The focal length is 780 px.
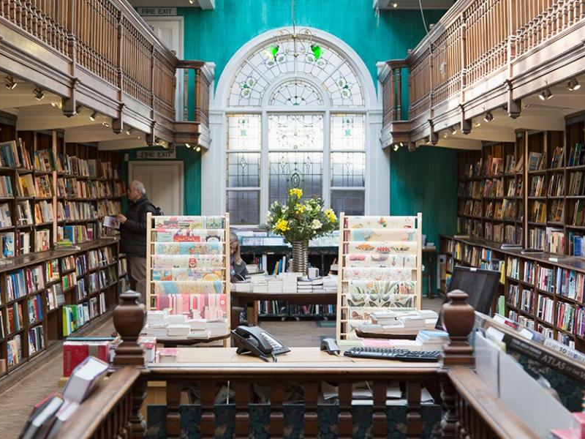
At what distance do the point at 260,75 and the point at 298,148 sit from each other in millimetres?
1476

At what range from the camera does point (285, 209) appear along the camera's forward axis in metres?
8.21

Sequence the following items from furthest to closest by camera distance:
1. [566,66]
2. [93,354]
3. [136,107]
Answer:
[136,107] → [566,66] → [93,354]

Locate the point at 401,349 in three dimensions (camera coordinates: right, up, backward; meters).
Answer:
(0.60, -0.71, -4.24)

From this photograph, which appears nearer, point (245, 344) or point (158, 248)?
point (245, 344)

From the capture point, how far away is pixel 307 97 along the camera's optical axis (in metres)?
14.1

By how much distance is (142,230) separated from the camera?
9816mm

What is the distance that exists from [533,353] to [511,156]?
8.46 metres

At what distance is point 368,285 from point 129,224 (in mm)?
4655

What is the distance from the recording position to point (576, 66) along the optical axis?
17.6 ft

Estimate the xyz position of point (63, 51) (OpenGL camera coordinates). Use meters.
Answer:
(-1.92, 1.41, -6.51)

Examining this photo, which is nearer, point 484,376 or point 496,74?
point 484,376

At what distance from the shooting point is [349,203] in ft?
46.4

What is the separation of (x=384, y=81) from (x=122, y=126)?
6320 millimetres

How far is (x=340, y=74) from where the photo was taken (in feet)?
46.0

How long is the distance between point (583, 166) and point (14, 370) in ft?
20.0

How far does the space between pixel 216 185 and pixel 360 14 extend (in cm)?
399

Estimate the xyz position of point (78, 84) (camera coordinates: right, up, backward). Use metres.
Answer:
(-1.85, 1.17, -6.72)

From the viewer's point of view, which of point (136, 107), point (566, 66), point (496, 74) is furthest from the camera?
point (136, 107)

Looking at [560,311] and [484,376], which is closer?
[484,376]

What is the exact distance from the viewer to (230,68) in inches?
544

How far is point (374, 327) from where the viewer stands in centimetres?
542

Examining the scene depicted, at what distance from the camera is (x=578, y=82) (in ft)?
19.5
